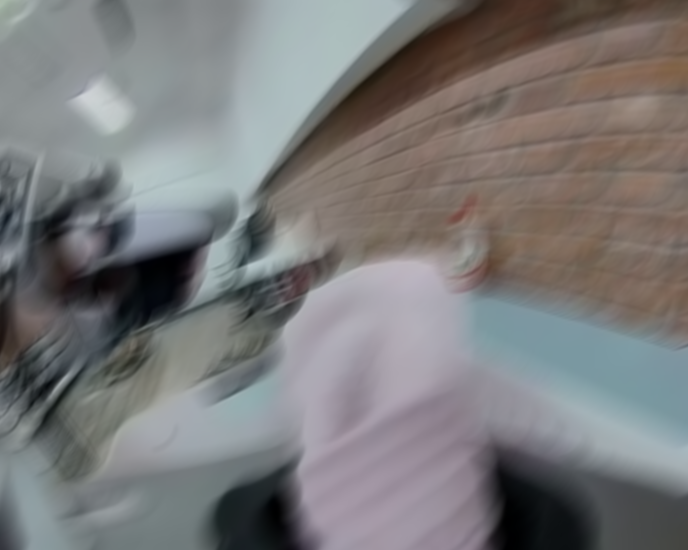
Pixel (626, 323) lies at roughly 33.7 centimeters from the camera.
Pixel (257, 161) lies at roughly 244.3 centimeters from the camera.
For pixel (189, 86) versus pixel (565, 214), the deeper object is pixel (189, 86).
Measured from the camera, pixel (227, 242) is 414.1 centimeters away.
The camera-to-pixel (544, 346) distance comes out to 39.5 centimeters.
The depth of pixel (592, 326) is 37.8 centimeters.
